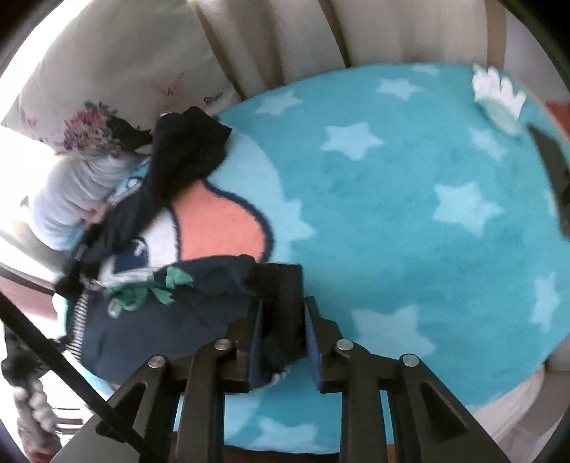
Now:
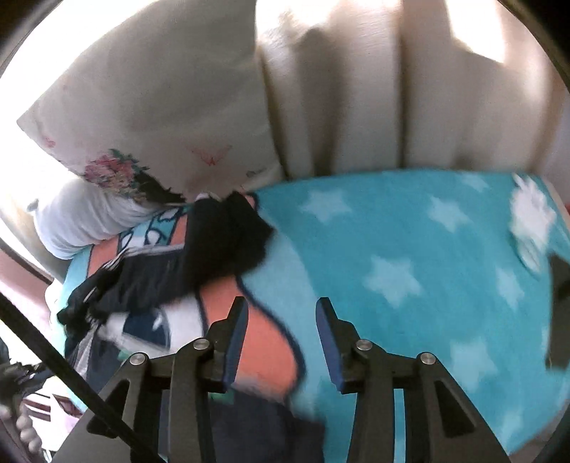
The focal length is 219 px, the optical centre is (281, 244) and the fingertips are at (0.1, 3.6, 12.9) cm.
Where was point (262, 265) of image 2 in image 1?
[225, 162]
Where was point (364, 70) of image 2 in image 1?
out of view
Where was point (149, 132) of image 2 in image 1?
[113, 79]
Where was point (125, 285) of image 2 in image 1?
[109, 229]
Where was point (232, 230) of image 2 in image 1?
[192, 135]
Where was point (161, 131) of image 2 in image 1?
[123, 75]
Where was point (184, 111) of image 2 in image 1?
[138, 55]
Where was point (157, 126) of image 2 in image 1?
[119, 72]
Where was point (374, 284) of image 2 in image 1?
[333, 147]
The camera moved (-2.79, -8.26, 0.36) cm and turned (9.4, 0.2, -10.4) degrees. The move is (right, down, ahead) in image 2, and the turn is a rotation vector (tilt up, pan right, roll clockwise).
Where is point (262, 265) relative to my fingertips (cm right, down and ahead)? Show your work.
In image 1: (225, 162)
Lens distortion: too large to triangulate
Depth by eye ~ 22.5 cm
Right of the camera = (x - centre x) * depth / focal length = (262 - 281) * 22.5 / 219 = -2.0 cm
Down from the camera = (y - centre y) * depth / focal length = (265 - 244) * 22.5 / 219 = 2.2 cm
From the fingertips = (right, down, depth) - fingertips = (-2.0, 2.2, 22.5) - (0.1, 3.6, 12.9) = (-2.1, -1.4, 9.6) cm
Would the fingertips close on that exact spot? no
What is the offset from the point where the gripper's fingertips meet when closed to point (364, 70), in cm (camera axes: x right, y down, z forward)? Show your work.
In image 1: out of view, so can't triangulate
Depth by eye ~ 15.0 cm
Right of the camera ~ 8.0 cm
Down from the camera ~ -16.8 cm
From the fingertips = (right, down, depth) - fingertips = (8.0, -16.8, 15.0) - (0.1, 3.6, 12.9) = (7.9, -20.4, 2.1) cm
Would the fingertips close on that exact spot? no
